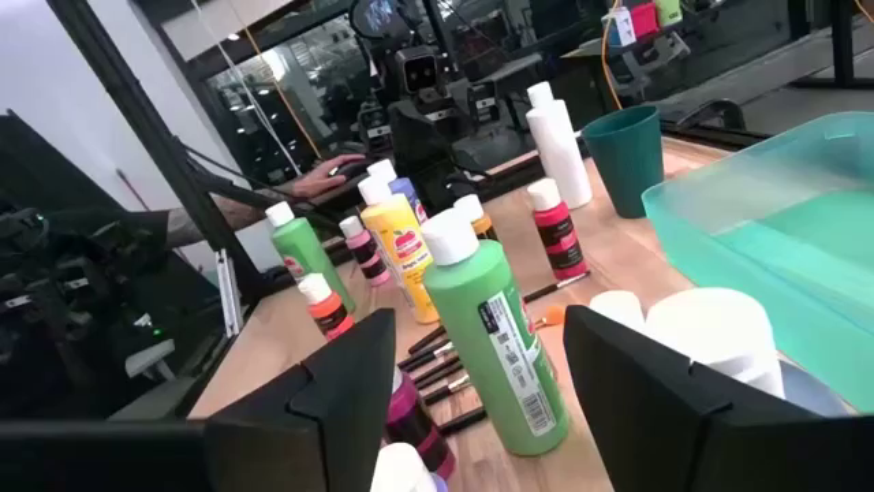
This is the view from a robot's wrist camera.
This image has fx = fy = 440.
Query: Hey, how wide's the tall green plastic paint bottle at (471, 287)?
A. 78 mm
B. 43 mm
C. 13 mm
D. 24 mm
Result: B
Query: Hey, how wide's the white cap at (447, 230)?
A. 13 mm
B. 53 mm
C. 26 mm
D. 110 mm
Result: C
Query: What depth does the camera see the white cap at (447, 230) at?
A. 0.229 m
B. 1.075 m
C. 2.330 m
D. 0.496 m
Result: A
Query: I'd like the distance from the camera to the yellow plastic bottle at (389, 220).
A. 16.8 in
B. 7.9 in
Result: A
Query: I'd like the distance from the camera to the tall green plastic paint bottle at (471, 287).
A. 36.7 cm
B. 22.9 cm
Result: B
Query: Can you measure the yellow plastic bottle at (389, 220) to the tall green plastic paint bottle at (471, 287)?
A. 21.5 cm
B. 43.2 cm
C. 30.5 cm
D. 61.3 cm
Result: A
